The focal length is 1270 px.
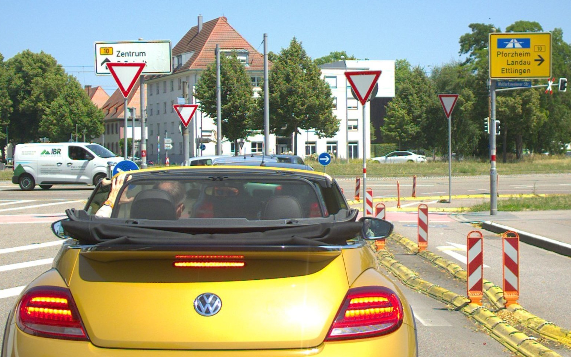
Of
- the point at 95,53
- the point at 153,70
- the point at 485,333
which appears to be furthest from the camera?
the point at 95,53

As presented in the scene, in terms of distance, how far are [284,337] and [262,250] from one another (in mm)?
542

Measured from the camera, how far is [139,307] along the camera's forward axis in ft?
16.5

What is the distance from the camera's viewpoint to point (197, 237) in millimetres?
5336

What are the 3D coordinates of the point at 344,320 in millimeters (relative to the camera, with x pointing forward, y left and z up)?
(5041, -235, -560)

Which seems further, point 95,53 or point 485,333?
point 95,53

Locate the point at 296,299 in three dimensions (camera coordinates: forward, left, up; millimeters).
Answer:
(5062, -45, -481)

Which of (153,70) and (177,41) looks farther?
(177,41)

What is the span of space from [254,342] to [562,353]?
5424 millimetres

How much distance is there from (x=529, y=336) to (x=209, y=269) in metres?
5.55

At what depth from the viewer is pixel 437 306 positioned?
39.6ft

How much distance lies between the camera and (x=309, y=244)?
210 inches

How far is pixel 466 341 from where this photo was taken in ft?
34.3

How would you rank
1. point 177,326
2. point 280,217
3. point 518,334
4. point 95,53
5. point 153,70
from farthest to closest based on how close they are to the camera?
point 95,53, point 153,70, point 518,334, point 280,217, point 177,326

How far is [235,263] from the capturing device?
16.6ft

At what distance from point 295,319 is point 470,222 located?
76.9 ft

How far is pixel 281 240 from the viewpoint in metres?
5.38

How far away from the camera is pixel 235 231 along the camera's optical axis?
6.29 metres

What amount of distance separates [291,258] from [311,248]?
0.10m

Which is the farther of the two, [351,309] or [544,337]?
[544,337]

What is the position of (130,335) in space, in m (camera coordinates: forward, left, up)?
(4.98, 0.61, -0.61)

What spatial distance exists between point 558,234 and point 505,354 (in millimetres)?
13046

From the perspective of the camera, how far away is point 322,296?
512 centimetres
